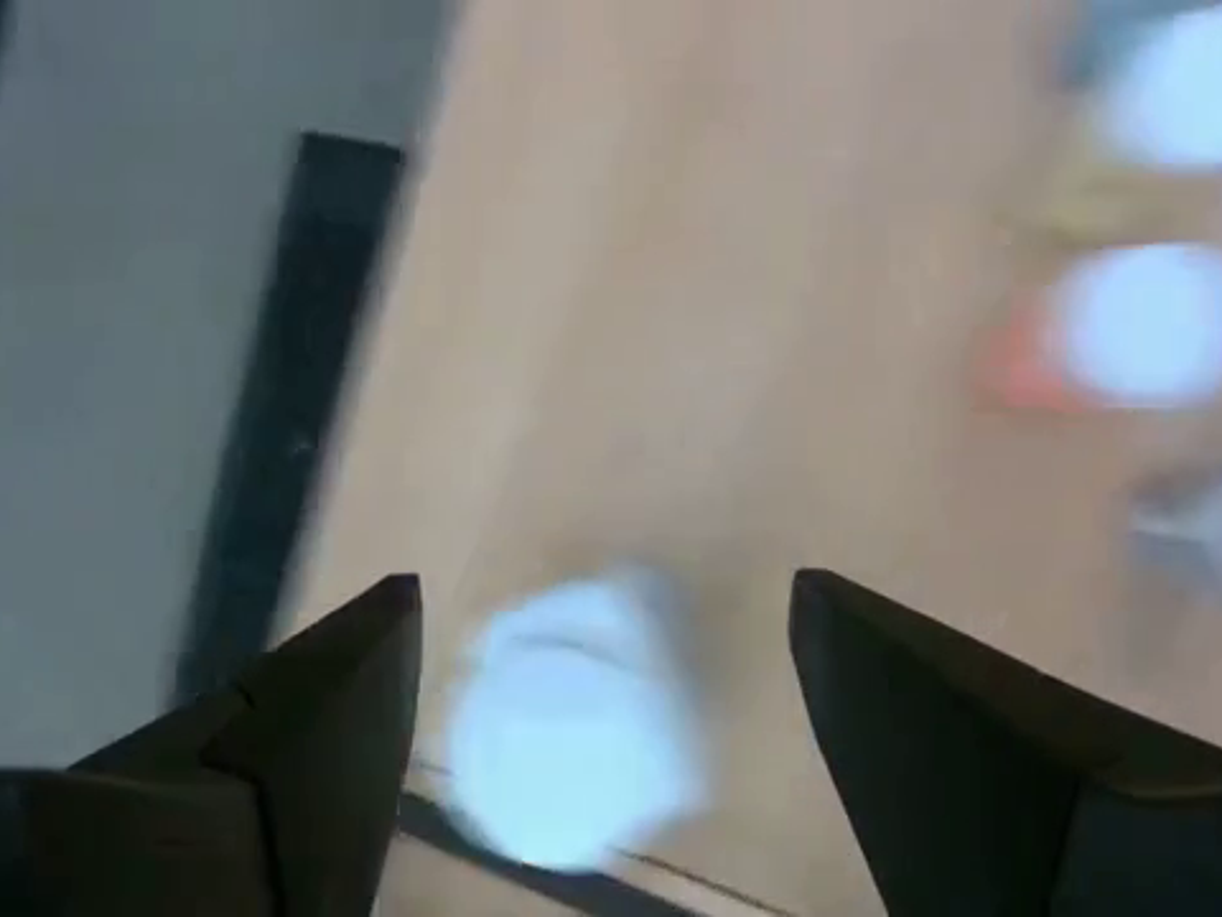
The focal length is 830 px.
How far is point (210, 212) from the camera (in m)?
1.120
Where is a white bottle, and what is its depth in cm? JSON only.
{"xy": [576, 742], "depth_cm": 13.6}
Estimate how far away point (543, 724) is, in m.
0.137
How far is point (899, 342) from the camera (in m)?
0.201
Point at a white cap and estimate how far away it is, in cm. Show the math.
Pixel: (1159, 304)
Edges: (1158, 245), (1158, 406)
Size in the image = 406 - 245 = 161 px
Actual size ≈ 2.6 cm
Depth = focal length * actual size / size in the image = 830 * 2.6 / 161 = 13.4 cm
